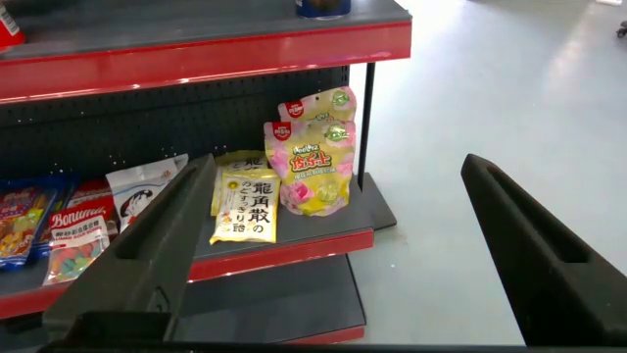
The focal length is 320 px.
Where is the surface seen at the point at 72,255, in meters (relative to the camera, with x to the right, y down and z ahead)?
(-0.469, 0.151, 0.622)

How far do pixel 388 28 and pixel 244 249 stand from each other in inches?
18.62

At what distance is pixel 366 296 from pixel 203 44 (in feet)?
3.256

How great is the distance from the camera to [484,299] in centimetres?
110.9

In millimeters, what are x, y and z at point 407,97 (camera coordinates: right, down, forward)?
(553, -472, 1904)

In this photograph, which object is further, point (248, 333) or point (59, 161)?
point (248, 333)

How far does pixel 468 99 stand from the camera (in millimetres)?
1896

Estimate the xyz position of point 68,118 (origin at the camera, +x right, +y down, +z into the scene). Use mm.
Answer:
(-526, -127, 686)

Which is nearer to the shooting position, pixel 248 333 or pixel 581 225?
pixel 248 333

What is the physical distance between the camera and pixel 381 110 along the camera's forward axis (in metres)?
1.825

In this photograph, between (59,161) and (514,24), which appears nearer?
(59,161)

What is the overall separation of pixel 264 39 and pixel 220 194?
436 millimetres

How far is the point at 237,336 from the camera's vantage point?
3.010 ft

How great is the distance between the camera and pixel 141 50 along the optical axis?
12.95 inches

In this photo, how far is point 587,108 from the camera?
1.876 metres

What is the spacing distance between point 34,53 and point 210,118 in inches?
17.31

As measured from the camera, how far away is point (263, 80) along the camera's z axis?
721mm

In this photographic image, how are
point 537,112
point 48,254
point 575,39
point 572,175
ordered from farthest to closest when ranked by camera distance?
point 575,39 > point 537,112 > point 572,175 > point 48,254

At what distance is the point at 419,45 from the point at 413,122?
2.807 ft

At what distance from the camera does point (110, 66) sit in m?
0.329

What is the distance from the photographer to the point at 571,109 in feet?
6.121

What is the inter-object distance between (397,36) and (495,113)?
68.29 inches

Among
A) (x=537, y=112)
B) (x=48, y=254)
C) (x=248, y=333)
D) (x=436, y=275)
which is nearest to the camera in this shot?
(x=48, y=254)
